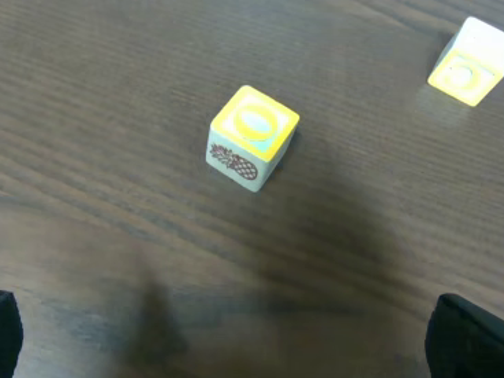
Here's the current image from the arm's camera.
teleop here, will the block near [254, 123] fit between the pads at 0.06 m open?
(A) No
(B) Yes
(B) Yes
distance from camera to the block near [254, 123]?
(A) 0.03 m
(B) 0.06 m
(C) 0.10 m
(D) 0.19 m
(D) 0.19 m
